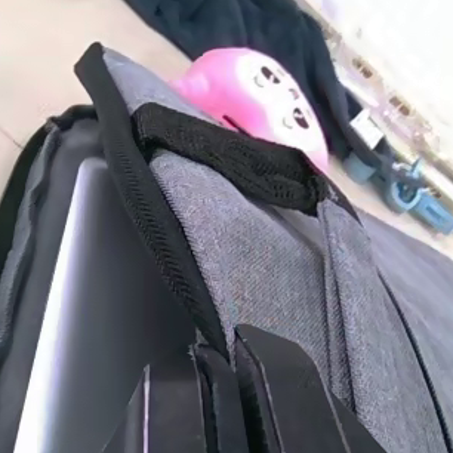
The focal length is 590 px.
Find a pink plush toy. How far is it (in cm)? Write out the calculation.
Position in the image: (239, 86)
Opposite edges: (192, 65), (317, 123)
Span in the image = √((317 − 192)² + (123 − 65)²) = 138 px
Physical span ≈ 7.7 cm
Distance from the camera = focal length × physical span / span in the image = 590 × 7.7 / 138 = 32.9 cm
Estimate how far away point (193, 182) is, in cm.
13.1
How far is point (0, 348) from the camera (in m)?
0.157
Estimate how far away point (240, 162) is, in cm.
15.1
